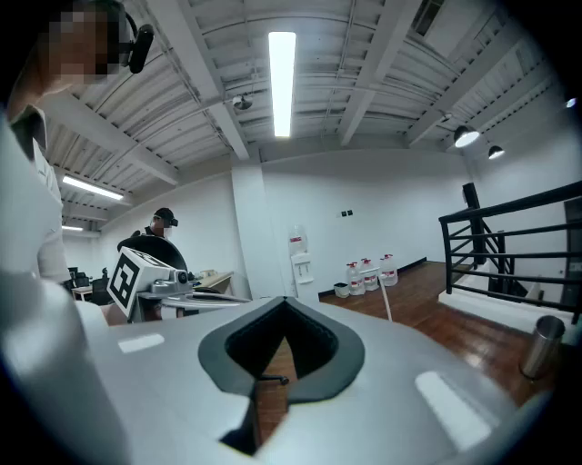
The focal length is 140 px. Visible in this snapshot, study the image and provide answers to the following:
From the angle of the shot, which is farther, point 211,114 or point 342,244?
point 342,244

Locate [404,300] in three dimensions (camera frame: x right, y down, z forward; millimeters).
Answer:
(1549, 959, 1383)

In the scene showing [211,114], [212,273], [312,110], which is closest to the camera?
[211,114]

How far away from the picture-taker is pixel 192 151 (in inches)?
80.21

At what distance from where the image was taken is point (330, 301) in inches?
80.25

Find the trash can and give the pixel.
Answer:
[543, 346]

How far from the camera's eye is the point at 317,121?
6.614ft

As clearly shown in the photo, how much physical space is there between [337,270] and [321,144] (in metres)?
2.411

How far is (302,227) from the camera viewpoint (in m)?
2.191

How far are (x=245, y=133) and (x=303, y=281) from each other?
265.5 cm

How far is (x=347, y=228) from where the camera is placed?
2.365 meters

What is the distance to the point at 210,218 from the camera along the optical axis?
93.71 inches

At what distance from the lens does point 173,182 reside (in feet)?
7.502

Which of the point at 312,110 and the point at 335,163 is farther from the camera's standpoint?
the point at 335,163

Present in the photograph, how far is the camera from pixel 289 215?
93.72 inches

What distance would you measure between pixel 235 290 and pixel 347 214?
247.6 centimetres

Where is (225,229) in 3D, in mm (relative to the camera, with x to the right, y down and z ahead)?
(-1138, 12, 2370)

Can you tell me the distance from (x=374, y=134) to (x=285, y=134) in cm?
237.3
